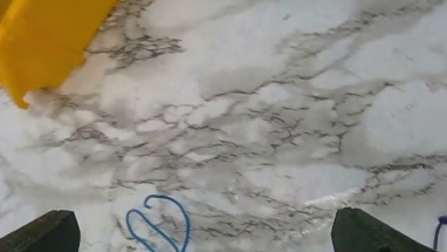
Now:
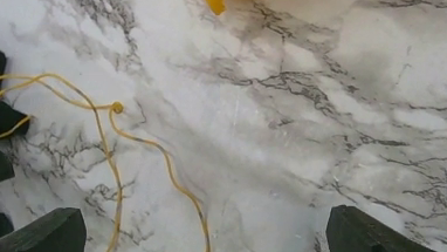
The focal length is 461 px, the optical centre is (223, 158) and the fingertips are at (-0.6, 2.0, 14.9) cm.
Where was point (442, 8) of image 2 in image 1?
[146, 59]
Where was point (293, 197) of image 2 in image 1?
[99, 200]
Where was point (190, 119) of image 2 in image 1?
[36, 178]
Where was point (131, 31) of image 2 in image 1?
out of view
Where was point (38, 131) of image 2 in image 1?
out of view
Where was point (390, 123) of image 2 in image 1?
[136, 134]
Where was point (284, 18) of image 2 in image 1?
[71, 96]
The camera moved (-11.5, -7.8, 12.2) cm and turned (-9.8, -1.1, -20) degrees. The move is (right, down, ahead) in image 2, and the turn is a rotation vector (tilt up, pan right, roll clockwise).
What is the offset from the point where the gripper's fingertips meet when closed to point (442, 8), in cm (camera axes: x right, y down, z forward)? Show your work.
In image 1: (146, 59)
Lens distortion: small
Without the rotation = (146, 59) rotated by (9.8, 1.1, 20) degrees = (205, -46)
Disparity in x = 205 - 442 = -237 px
Pixels from centre = 205 - 223 = -18 px
Depth = (focal length * move right - pixels from centre * move ahead) / disparity = (461 * (-11.5) - (-18) * 12.2) / (-237) = (-5301.5 - (-219.6)) / (-237) = -5081.9 / (-237) = 21.4 cm
Right of the camera = (x - centre x) * depth / focal length = (442 - 223) * 21.4 / 461 = 10.2 cm
Down from the camera = (y - centre y) * depth / focal length = (8 - 158) * 21.4 / 461 = -7.0 cm
Offset = (right, down, depth) - fingertips = (10.2, -7.0, 21.4) - (-0.6, 2.0, 14.9) = (10.8, -9.0, 6.5) cm
If I closed now, would that point be between the fingertips? no
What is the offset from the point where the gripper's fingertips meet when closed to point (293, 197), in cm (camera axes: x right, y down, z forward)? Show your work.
In image 1: (99, 200)
Lens distortion: small
Without the rotation = (99, 200) rotated by (9.8, 1.1, 20) degrees = (114, 79)
Disparity in x = 114 - 293 = -179 px
Pixels from centre = 114 - 223 = -109 px
Depth = (focal length * move right - pixels from centre * move ahead) / disparity = (461 * (-11.5) - (-109) * 12.2) / (-179) = (-5301.5 - (-1329.8)) / (-179) = -3971.7 / (-179) = 22.2 cm
Right of the camera = (x - centre x) * depth / focal length = (293 - 223) * 22.2 / 461 = 3.4 cm
Down from the camera = (y - centre y) * depth / focal length = (197 - 158) * 22.2 / 461 = 1.9 cm
Offset = (right, down, depth) - fingertips = (3.4, 1.9, 22.2) - (-0.6, 2.0, 14.9) = (4.0, -0.1, 7.3) cm
If I closed now, would that point be between the fingertips? no
